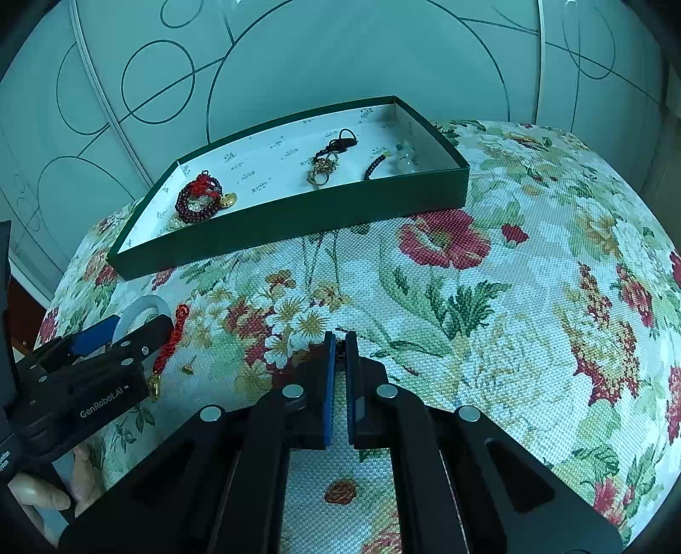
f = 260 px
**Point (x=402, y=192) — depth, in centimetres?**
Estimated at 16.6 cm.

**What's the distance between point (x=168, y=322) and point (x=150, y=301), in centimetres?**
Approximately 4.9 cm.

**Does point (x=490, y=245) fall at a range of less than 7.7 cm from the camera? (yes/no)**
No.

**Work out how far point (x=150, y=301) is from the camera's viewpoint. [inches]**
Looks like 6.9 in.

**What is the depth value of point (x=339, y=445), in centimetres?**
10.1 cm.

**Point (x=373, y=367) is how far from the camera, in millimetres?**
94 mm from the camera.

